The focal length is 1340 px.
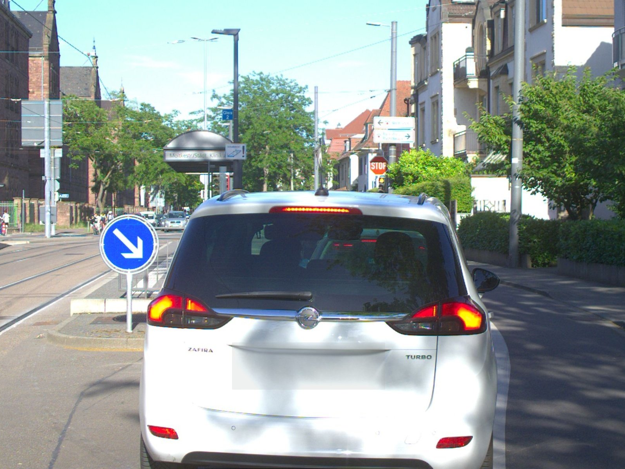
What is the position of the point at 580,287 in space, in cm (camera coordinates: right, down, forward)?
(523, 104, 2620)

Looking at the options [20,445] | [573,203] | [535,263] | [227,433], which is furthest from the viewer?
[573,203]

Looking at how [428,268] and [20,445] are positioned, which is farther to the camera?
[20,445]

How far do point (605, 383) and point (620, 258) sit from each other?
1497cm

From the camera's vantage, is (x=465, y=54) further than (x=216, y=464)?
Yes

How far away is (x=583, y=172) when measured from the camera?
34.1m

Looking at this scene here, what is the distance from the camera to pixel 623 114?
30368 mm

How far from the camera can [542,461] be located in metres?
8.54

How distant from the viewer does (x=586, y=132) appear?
30097 mm

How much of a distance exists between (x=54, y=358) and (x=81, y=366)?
5.56 ft

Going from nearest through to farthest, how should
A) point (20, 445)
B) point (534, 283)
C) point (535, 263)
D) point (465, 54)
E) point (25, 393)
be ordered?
point (20, 445) < point (25, 393) < point (534, 283) < point (535, 263) < point (465, 54)

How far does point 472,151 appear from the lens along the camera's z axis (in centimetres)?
6702

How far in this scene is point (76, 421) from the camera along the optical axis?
9.73 meters

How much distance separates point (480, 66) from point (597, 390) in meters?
52.6

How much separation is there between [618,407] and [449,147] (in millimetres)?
58161

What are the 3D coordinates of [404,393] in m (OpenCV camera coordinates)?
(0.43, 0.73, 6.22)

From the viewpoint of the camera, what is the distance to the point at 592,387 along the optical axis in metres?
12.2

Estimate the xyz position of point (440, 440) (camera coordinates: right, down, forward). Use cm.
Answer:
(59, 95, 620)

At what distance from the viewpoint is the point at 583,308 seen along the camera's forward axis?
22209 mm

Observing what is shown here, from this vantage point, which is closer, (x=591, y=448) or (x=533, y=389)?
(x=591, y=448)

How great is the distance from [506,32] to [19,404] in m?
54.5

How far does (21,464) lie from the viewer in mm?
7943

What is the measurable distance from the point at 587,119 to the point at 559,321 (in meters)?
12.4
